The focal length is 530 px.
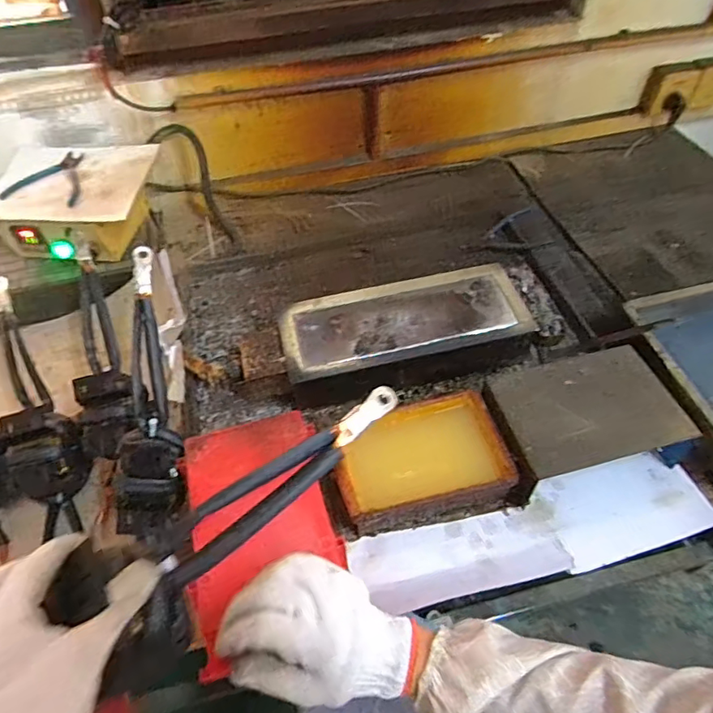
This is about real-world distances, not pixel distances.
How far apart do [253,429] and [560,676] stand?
0.37 meters

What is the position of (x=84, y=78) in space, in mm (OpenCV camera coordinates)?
(-447, -458, 870)

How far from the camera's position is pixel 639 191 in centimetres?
117.8

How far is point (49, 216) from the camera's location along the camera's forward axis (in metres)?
0.80

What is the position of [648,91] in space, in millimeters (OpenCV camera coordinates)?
(635, -577, 1147)

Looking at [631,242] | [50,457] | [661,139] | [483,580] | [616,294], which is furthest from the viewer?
[661,139]

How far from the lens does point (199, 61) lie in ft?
2.90

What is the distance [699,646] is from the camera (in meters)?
1.13

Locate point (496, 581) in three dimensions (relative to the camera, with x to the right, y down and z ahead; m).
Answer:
(0.152, 0.244, 0.575)

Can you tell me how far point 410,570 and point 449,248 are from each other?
54.1 cm

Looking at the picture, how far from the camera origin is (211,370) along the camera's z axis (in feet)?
2.40

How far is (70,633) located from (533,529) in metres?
0.48

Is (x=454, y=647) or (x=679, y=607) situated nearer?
(x=454, y=647)

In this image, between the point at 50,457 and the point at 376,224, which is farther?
the point at 376,224

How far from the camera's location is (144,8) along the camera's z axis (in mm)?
807

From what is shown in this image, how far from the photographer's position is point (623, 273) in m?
1.01

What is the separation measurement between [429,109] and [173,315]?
65.4cm

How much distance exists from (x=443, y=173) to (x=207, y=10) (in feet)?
1.70

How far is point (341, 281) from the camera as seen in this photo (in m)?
0.89

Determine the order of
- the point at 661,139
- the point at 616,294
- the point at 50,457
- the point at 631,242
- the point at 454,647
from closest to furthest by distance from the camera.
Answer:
1. the point at 454,647
2. the point at 50,457
3. the point at 616,294
4. the point at 631,242
5. the point at 661,139

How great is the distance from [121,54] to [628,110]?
1045 millimetres

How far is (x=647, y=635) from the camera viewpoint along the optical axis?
1.17 meters

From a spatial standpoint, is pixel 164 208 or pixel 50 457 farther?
pixel 164 208
